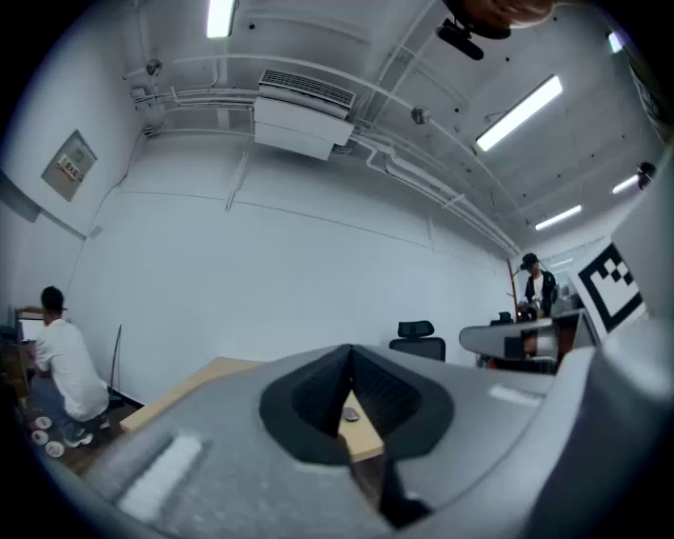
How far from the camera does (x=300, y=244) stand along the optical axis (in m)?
1.421

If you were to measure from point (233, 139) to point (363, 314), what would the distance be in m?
2.537

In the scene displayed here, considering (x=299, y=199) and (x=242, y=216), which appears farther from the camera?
(x=299, y=199)

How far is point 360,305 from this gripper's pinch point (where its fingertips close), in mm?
1398

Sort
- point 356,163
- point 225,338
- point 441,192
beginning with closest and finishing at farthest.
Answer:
point 225,338 < point 441,192 < point 356,163

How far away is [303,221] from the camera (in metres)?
1.495

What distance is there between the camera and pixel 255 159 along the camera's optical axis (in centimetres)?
150.0

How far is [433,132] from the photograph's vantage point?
161.3 cm

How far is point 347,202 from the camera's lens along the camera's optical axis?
5.748 ft

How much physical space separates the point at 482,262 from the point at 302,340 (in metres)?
3.561

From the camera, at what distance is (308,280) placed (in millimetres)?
1354

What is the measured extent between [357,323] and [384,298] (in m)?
0.396

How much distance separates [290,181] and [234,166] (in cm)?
65.2

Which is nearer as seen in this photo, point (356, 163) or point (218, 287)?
point (218, 287)

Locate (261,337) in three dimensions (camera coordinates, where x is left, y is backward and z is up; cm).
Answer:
(62.7, -109.7, -54.6)

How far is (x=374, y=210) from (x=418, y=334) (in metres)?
1.459

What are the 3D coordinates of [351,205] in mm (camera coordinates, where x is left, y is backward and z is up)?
(-99, -1762, 710)

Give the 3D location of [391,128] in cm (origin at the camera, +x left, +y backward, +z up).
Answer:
(-62.8, -162.6, 179.4)

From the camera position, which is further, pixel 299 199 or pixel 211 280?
pixel 299 199

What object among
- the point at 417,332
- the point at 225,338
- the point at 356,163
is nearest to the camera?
the point at 225,338

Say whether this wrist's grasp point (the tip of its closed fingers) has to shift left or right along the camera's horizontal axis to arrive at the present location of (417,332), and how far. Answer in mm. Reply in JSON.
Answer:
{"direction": "right", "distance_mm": 657}

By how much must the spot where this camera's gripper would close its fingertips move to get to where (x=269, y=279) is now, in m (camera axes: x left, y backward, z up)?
(0.615, -1.130, -0.048)

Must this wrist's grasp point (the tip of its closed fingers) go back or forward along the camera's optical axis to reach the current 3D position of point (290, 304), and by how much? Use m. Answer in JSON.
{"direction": "forward", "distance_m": 1.137}

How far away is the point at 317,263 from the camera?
1429 mm

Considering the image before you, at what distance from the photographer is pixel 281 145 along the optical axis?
138.2 centimetres

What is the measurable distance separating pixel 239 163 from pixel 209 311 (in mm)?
1535

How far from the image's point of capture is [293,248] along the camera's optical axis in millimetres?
1383
